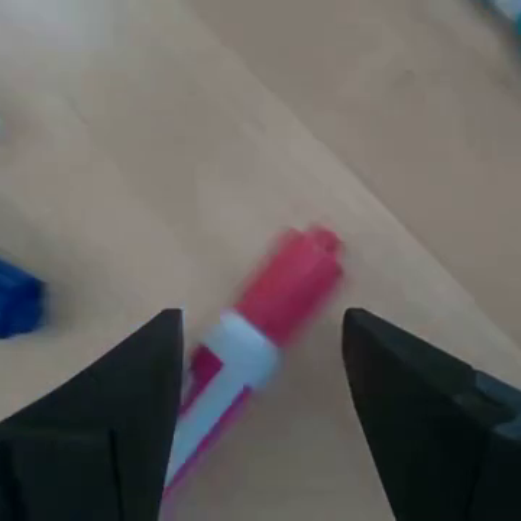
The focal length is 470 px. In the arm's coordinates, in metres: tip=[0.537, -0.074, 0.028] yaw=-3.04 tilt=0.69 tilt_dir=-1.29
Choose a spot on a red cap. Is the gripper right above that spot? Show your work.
Red cap: pixel (274, 295)
Going straight down, the gripper lands at: (265, 344)
Offset right in the image ≈ 0.003 m
Offset up in the image ≈ 0.013 m
Image right, in the arm's axes = (cos(yaw), sin(yaw)) = (cos(-3.04), sin(-3.04)) = (-0.995, -0.101)
Image up, in the arm's axes = (-sin(yaw), cos(yaw)) = (0.101, -0.995)
Move = offset right × image right + offset up × image up = 0.003 × (-0.995, -0.101) + 0.013 × (0.101, -0.995) = (-0.002, -0.013) m
Goal = tip + move = (0.537, -0.074) + (-0.002, -0.013) = (0.535, -0.087) m
Distance to move = √((-0.002)² + (-0.013)²) = 0.013 m
Lined up (within 0.02 m)? 0.013 < 0.02, so yes
